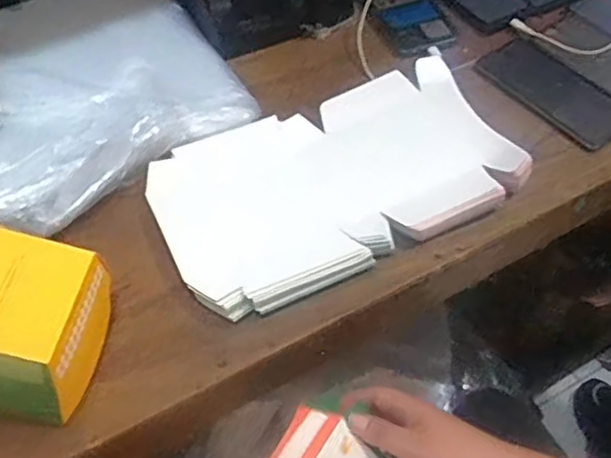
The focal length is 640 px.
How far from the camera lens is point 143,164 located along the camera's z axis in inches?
23.48

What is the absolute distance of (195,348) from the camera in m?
0.517

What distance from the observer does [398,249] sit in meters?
0.557

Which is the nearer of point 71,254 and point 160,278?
point 71,254

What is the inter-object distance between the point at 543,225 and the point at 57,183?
0.445 meters

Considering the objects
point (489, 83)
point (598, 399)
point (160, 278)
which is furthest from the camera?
point (598, 399)

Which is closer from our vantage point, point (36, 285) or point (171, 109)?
point (36, 285)

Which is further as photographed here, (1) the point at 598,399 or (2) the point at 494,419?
(1) the point at 598,399

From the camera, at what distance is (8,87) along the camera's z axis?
66.6 cm

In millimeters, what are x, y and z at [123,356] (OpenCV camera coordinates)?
(-145, 102, 512)

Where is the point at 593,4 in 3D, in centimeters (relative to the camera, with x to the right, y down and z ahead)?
(33.7, -26.3, 75.0)

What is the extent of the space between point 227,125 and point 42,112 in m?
0.190

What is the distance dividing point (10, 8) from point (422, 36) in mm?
461

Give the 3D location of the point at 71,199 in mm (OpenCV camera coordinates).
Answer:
(-205, -26, 569)

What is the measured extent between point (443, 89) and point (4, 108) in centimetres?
43.5

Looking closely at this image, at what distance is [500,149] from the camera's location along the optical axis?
1.931 feet

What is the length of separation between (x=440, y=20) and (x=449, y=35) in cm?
2.7

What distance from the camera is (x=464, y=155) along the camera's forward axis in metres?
0.604

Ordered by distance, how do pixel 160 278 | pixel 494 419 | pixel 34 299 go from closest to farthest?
pixel 34 299 < pixel 160 278 < pixel 494 419

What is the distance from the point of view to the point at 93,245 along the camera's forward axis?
0.558 metres

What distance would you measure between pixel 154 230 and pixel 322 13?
342 mm

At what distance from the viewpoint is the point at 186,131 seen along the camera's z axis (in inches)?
24.50

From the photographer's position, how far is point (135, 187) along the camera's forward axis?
1.926ft
